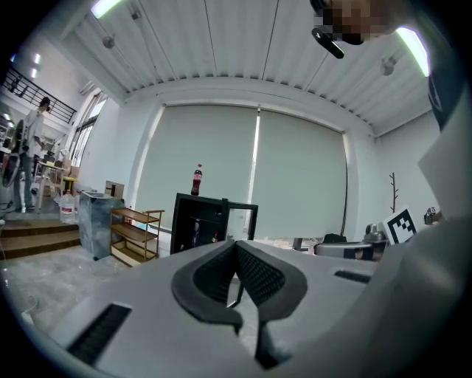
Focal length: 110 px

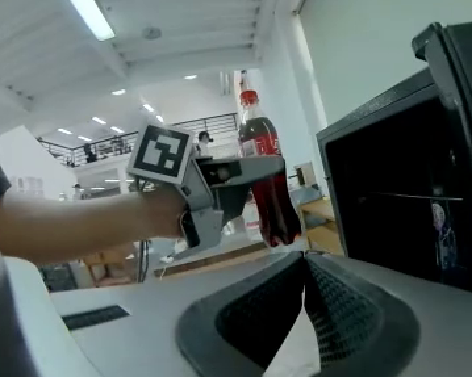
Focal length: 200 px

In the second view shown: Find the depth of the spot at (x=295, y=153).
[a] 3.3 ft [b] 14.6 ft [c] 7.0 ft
[c] 7.0 ft
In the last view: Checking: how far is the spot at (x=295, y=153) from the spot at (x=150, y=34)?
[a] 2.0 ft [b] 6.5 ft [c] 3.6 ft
[b] 6.5 ft
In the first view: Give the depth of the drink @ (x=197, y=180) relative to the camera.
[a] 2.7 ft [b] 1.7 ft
[a] 2.7 ft
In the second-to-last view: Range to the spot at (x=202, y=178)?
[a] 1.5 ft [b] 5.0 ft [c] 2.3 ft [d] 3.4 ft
[b] 5.0 ft
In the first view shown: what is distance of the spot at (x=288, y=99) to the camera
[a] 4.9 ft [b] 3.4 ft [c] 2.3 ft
[a] 4.9 ft
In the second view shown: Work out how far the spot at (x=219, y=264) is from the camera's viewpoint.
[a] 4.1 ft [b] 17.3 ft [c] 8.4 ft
[c] 8.4 ft
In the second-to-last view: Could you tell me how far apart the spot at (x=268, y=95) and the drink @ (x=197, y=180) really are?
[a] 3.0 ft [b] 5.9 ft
[b] 5.9 ft
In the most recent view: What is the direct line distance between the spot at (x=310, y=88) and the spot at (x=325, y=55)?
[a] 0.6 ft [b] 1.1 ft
[b] 1.1 ft
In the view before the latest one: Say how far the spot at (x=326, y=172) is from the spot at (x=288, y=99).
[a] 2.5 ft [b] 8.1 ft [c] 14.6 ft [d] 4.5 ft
[d] 4.5 ft
